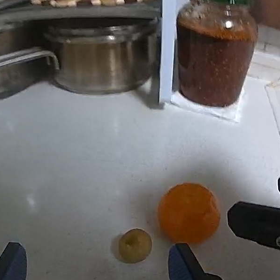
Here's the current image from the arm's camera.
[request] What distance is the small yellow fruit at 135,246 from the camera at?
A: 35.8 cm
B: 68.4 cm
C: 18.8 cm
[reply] C
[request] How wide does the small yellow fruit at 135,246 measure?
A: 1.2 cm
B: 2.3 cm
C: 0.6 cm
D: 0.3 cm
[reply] B
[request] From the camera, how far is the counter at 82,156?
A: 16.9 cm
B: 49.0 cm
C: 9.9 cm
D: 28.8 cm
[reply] D
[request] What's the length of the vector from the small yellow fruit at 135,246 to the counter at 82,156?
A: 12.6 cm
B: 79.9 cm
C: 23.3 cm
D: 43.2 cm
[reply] A
